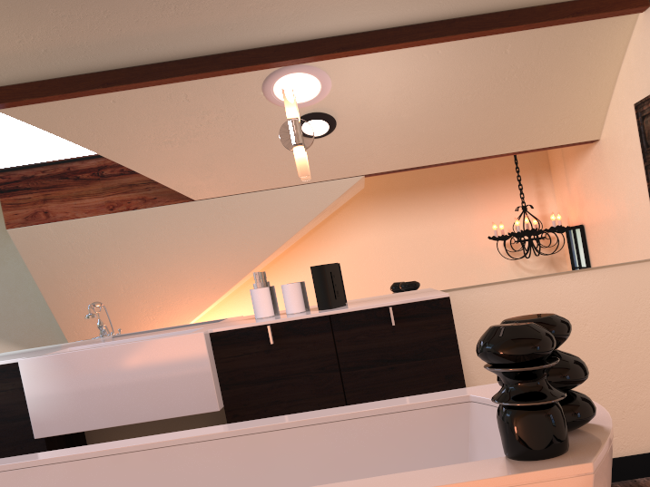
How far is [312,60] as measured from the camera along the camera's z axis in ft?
10.3

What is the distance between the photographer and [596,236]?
304 cm

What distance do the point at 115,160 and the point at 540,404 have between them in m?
2.32

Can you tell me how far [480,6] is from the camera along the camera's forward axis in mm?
3112

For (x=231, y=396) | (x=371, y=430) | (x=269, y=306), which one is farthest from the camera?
(x=269, y=306)

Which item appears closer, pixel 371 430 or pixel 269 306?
pixel 371 430

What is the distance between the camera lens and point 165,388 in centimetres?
265

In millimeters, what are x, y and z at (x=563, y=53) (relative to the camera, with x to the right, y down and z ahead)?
(907, -720, 3083)

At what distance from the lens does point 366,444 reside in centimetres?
181

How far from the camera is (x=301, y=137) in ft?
9.96

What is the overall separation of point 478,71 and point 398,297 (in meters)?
0.91

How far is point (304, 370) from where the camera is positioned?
2.71 meters

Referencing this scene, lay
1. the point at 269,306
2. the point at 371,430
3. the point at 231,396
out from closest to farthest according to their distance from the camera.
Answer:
the point at 371,430, the point at 231,396, the point at 269,306

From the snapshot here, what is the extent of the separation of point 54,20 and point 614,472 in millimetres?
2761

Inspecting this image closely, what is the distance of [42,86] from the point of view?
316cm

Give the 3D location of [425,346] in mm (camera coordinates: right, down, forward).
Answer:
(340, 350, 2694)

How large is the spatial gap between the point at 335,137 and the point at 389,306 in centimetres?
75

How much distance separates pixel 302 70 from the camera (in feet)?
10.2

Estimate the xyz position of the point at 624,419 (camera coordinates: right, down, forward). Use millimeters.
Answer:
(1165, 684, 3033)

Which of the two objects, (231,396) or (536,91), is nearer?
(231,396)

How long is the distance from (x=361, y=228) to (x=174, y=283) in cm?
74

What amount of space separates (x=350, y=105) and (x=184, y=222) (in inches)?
30.4
